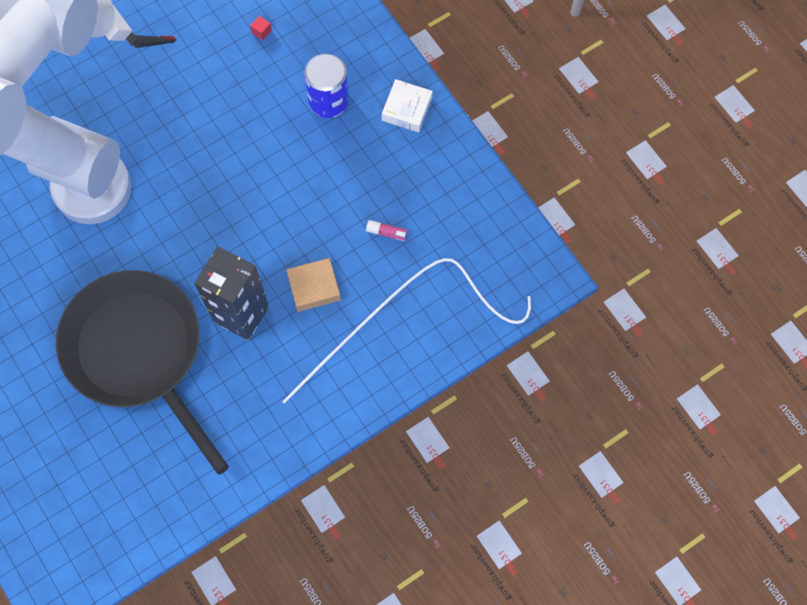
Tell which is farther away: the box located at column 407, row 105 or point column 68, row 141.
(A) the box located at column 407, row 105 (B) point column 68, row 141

A

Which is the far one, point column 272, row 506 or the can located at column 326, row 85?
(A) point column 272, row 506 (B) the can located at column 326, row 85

A

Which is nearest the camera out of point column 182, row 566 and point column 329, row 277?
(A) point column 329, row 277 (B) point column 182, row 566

A

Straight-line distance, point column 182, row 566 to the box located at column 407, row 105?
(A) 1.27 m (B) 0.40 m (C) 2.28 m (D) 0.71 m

A

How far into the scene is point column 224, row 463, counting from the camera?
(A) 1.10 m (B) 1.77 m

B

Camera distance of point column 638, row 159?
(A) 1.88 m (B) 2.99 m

B

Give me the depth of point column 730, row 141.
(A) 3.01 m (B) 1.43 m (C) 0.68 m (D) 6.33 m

A

